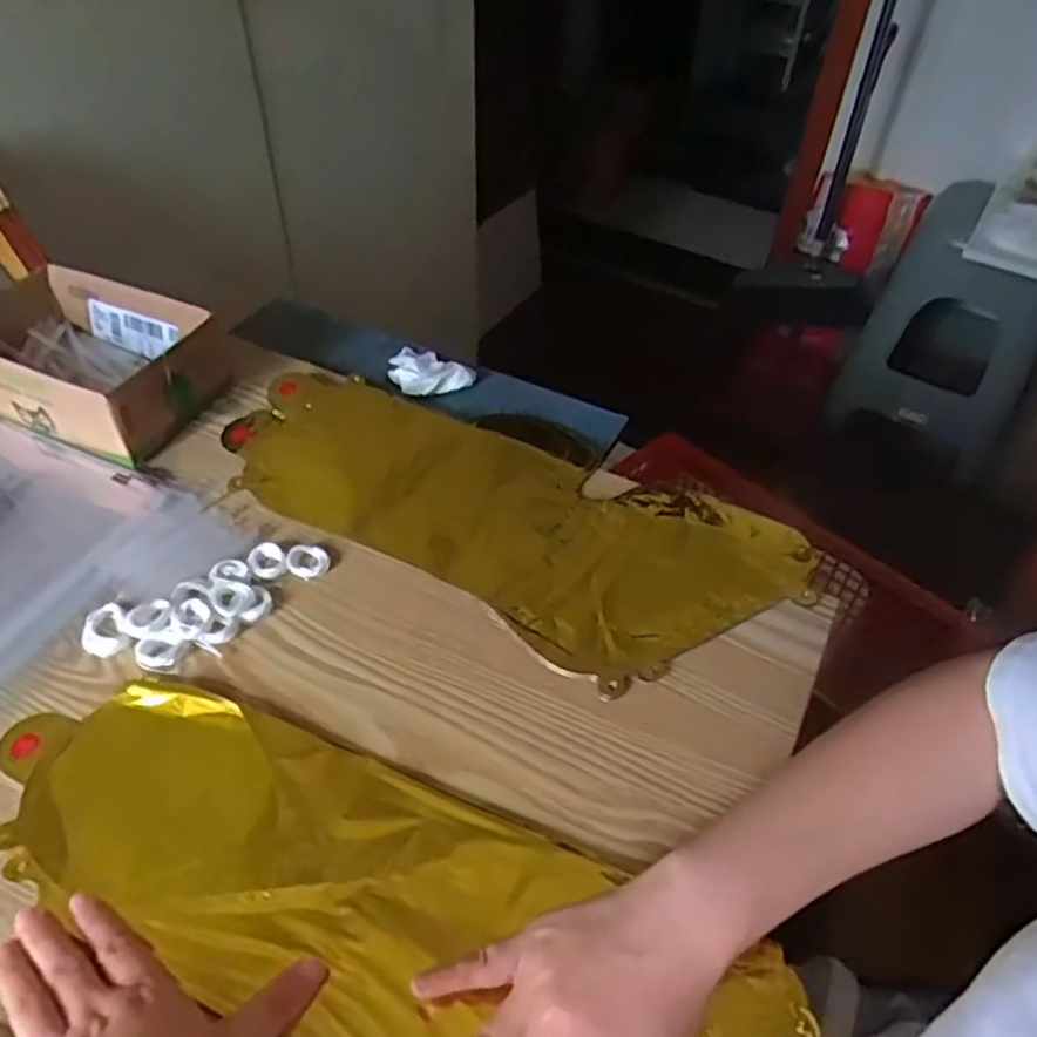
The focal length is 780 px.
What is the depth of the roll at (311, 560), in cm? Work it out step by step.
Edges: (285, 562), (331, 562)
Actual span ≈ 3.2 cm
Span in pixels = 331 − 285 = 46 px
Distance = focal length × actual span ÷ span in pixels = 780 × 3.2 ÷ 46 = 54.3 cm
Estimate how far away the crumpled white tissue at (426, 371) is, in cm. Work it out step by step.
Edges: (388, 362), (475, 380)
Actual span ≈ 8.1 cm
Span in pixels = √((475 − 388)² + (380 − 362)²) = 89 px
Distance = focal length × actual span ÷ span in pixels = 780 × 8.1 ÷ 89 = 71.0 cm
